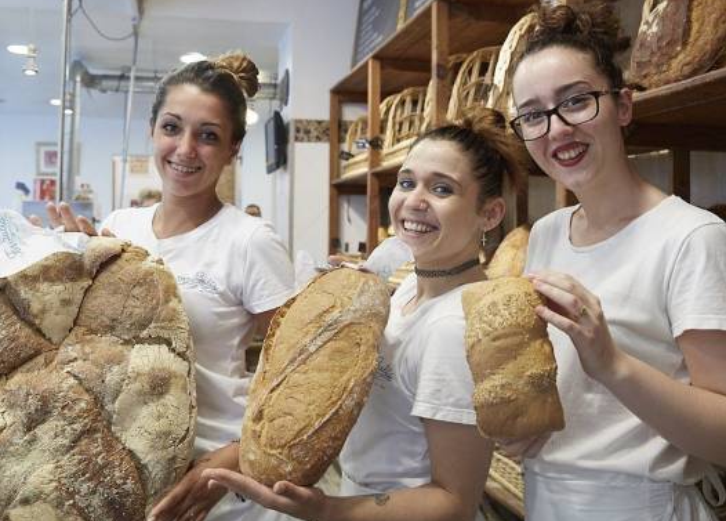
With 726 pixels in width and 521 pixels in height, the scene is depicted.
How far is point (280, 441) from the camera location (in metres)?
1.01

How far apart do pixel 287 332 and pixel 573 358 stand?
1.53ft

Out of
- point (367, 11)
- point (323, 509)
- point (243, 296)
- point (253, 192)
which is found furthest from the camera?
point (253, 192)

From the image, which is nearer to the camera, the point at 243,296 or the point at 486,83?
the point at 243,296

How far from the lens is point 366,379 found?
1.05 metres

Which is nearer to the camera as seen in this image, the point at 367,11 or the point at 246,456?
the point at 246,456

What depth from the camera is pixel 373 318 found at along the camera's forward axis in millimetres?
1103

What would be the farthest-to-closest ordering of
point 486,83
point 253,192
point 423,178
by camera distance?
point 253,192, point 486,83, point 423,178

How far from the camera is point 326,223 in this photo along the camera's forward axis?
17.7 feet

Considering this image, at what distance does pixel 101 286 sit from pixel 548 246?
31.8 inches

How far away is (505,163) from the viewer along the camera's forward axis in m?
1.32

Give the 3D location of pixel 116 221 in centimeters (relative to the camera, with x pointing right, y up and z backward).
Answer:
(-58, 9, -173)

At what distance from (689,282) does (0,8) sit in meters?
5.42

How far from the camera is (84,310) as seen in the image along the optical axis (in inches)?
51.2

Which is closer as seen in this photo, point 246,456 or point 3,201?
point 246,456

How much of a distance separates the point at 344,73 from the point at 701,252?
15.3ft

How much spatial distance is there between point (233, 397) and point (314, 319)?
457 mm

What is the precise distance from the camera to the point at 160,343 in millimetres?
1286

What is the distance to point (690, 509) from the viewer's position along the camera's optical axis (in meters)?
1.16

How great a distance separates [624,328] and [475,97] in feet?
5.52

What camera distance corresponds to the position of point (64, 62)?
1.85 meters

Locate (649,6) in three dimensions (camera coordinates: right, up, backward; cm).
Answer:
(67, 59, -175)

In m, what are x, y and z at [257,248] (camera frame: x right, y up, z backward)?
(-0.22, 0.02, -1.51)
